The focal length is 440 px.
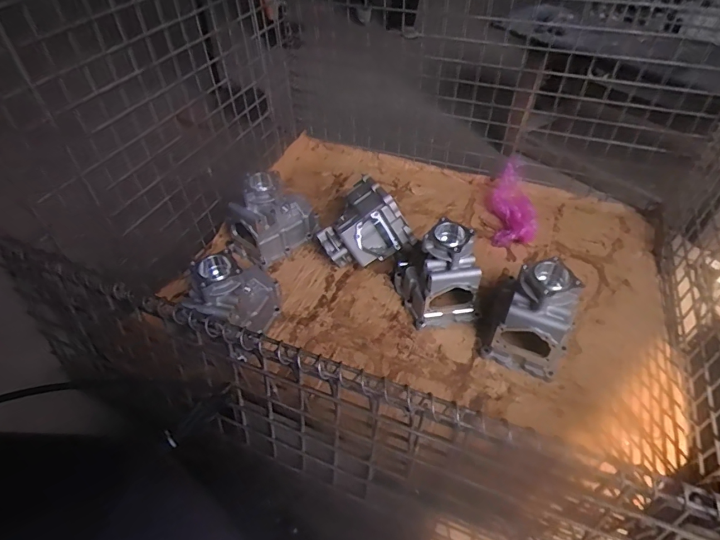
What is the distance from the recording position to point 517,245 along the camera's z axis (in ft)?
3.93

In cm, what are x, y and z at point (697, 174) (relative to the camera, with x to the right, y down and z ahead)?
(82.8, -23.3, 107.2)

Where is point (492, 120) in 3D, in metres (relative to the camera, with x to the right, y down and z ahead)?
(0.379, -0.427, 1.248)

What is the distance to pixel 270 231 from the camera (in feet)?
3.67

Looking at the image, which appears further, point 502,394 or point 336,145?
point 336,145

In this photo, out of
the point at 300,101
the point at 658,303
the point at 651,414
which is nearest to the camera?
the point at 651,414

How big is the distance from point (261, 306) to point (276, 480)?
35.5cm

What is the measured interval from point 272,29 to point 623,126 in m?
0.99

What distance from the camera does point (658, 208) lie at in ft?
3.95

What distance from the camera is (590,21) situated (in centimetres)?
102.9

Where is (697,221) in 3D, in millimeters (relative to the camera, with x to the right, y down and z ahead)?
(790, -113, 1021)

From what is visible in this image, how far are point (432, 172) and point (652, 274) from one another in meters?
0.69

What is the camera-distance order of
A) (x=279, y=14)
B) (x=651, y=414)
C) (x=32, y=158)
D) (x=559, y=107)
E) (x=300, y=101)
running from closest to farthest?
(x=32, y=158), (x=651, y=414), (x=559, y=107), (x=279, y=14), (x=300, y=101)

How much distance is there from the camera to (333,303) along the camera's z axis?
42.08 inches

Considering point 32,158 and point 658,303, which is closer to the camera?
point 32,158

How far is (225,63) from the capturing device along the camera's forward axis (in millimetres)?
1092

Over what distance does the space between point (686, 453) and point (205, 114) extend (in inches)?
48.64

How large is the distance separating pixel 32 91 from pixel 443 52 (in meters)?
0.94

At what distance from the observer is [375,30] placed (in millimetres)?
1207

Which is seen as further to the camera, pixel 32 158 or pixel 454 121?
pixel 454 121

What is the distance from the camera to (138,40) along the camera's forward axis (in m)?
0.84

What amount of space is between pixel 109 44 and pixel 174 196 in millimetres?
330

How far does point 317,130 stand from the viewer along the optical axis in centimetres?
155.4
